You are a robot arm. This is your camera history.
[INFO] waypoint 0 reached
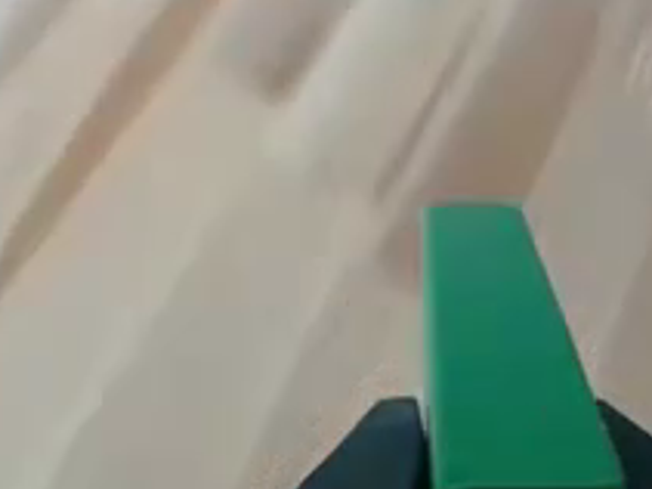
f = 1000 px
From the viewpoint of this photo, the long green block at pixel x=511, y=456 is 80 mm away.
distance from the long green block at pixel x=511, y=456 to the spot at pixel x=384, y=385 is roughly 236 mm
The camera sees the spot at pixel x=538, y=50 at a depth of 385 mm.
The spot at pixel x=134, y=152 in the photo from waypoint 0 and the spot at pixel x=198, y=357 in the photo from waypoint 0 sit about 78 mm from each other.
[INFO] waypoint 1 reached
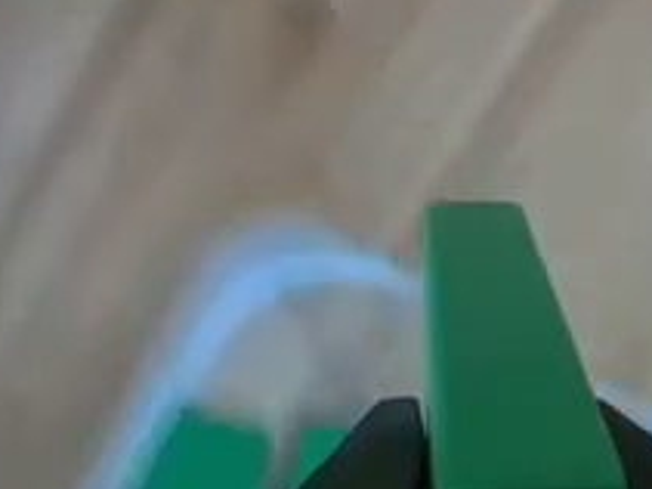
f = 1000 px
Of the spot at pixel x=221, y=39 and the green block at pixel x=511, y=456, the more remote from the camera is the spot at pixel x=221, y=39.
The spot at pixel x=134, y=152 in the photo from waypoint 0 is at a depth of 348 mm.
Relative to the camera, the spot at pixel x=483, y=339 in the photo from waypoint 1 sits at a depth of 102 mm.
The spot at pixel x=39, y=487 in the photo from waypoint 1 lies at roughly 261 mm from the camera.
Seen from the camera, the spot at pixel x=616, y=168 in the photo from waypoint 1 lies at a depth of 266 mm.
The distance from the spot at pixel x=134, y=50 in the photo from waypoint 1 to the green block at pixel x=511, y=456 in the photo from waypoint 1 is 181 mm.
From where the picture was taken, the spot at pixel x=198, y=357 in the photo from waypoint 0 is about 315 mm away.
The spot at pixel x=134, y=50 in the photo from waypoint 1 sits 238 mm from the camera.
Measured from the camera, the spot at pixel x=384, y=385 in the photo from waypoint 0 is 315 mm away.
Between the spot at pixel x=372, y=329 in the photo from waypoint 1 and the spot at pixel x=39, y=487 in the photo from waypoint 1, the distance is 95 mm.
